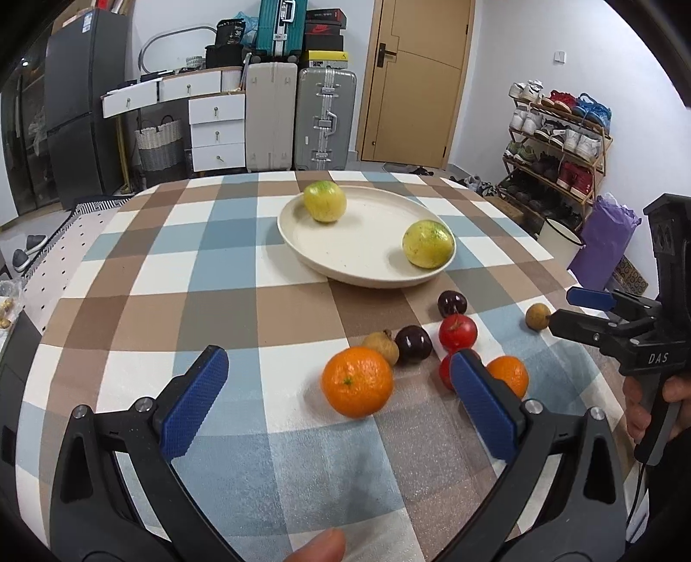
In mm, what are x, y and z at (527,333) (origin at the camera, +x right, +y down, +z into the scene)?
(222, 73, 250)

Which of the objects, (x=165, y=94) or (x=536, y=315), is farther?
(x=165, y=94)

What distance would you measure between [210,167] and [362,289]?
5.965 feet

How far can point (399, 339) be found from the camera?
0.210 m

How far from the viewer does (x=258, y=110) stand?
1413 millimetres

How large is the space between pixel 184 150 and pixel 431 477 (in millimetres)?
2150

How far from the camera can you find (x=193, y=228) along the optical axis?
343mm

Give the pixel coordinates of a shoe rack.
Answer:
[557, 143]

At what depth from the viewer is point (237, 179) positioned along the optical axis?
0.492 m

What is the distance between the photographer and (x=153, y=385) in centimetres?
16.3

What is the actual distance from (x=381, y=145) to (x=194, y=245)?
2.425m

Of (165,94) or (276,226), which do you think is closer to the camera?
(276,226)

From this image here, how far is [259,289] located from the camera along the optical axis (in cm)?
26.5

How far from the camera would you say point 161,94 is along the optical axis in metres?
1.112

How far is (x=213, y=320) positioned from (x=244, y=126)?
5.430ft

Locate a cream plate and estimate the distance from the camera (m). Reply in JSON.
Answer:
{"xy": [376, 268], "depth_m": 0.306}

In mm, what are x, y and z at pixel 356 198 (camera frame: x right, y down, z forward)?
(30, -121, 426)

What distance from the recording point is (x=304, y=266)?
302 millimetres

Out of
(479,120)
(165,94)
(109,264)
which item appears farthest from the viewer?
(479,120)
